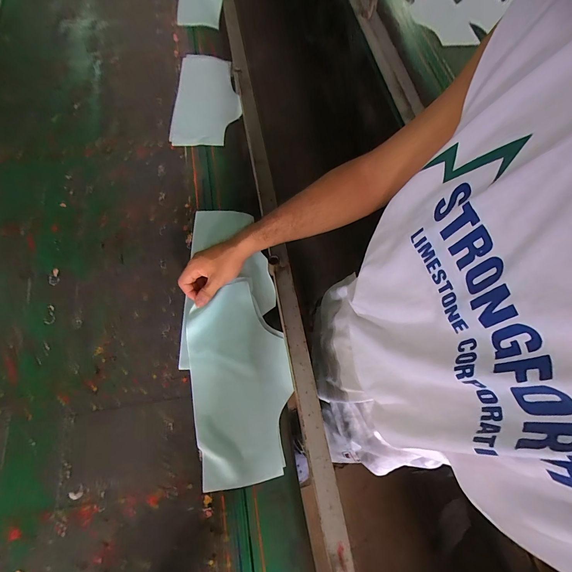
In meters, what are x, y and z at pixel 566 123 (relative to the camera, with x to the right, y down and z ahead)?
(0.166, -0.096, 0.177)

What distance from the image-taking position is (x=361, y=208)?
448 mm

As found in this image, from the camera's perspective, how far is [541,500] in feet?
0.642

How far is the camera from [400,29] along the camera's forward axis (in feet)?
2.885

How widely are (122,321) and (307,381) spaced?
1.130 feet

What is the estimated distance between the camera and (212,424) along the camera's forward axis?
1.546 feet

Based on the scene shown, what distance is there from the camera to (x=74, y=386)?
48.2 centimetres

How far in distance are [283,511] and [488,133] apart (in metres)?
0.511

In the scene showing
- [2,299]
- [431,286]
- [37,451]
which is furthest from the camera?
[2,299]

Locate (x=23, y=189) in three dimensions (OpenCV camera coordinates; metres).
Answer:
(-0.552, -0.203, 0.628)

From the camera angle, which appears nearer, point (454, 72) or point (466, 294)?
point (466, 294)

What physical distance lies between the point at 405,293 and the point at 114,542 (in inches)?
19.96

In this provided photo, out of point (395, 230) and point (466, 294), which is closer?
point (466, 294)

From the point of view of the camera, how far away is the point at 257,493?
1.432ft

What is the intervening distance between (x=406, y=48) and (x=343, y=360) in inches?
34.76

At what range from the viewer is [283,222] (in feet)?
1.561

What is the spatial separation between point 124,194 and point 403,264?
0.572 m

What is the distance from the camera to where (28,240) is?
1.937 ft

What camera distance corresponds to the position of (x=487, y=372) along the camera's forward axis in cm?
21.5

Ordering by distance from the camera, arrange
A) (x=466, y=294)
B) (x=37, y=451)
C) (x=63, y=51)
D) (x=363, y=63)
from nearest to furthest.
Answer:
(x=466, y=294)
(x=37, y=451)
(x=63, y=51)
(x=363, y=63)

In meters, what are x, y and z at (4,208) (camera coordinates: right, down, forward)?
(-0.580, -0.160, 0.615)

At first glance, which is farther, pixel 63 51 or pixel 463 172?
pixel 63 51

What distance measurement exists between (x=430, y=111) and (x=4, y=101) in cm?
94.7
